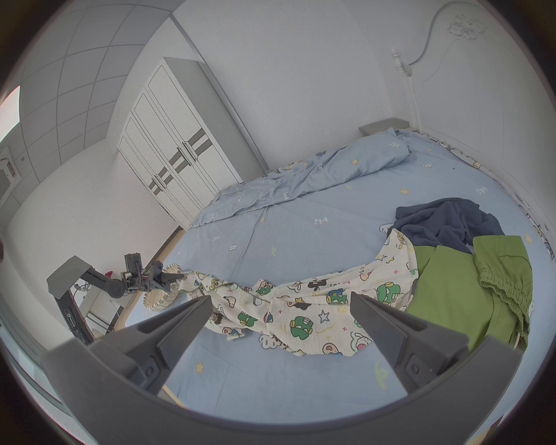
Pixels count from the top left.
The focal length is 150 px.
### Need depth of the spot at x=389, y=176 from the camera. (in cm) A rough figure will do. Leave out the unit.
52

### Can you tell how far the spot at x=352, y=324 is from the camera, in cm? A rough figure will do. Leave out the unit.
24

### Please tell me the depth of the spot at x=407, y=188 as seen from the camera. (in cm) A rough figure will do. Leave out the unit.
43

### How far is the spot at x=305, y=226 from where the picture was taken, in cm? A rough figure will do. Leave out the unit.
55

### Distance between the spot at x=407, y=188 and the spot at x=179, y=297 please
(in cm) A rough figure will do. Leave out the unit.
103

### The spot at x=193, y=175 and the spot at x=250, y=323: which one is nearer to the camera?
spot at x=250, y=323

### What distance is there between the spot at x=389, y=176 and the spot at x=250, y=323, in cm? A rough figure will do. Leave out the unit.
71

